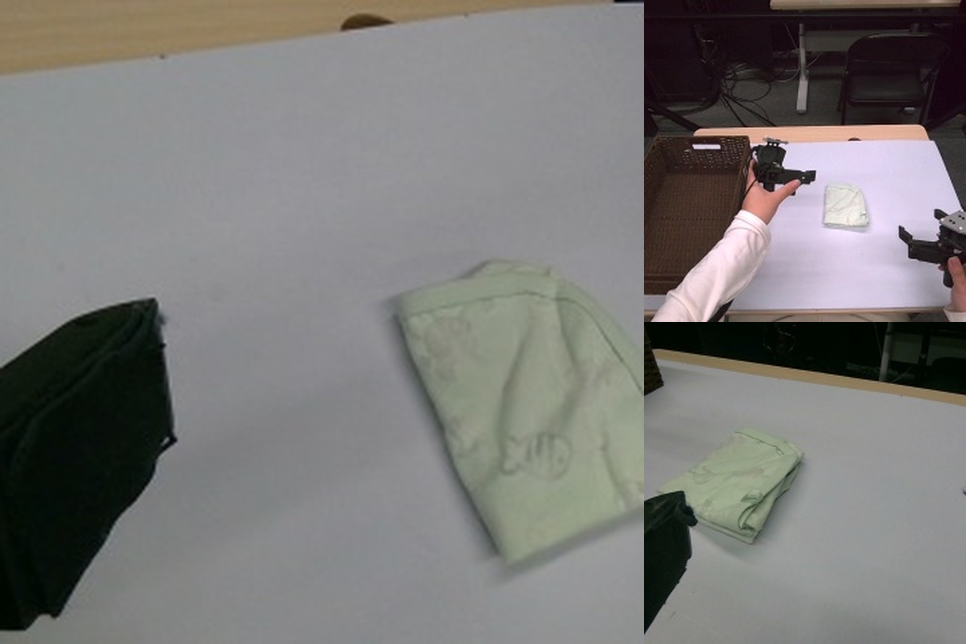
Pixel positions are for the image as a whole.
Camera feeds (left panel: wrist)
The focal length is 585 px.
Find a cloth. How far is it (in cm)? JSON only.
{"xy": [546, 403], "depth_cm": 25.8}
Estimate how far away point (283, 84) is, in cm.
31.9
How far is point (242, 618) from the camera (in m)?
0.203
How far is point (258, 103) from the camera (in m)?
0.308
